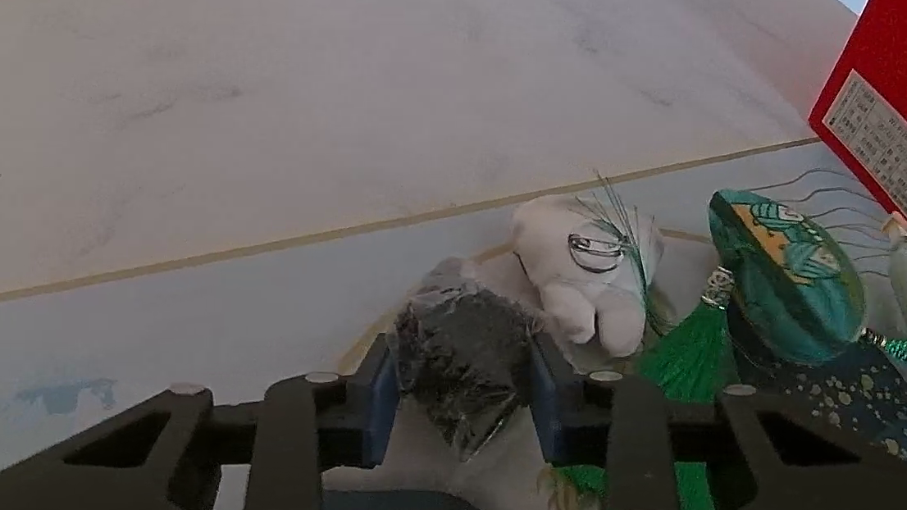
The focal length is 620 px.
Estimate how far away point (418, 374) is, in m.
0.15
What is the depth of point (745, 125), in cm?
30.1
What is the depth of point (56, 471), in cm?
6.0
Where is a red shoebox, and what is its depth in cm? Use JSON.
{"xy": [890, 90], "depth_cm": 25.7}
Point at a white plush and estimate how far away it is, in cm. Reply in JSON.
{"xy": [585, 305], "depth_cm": 18.4}
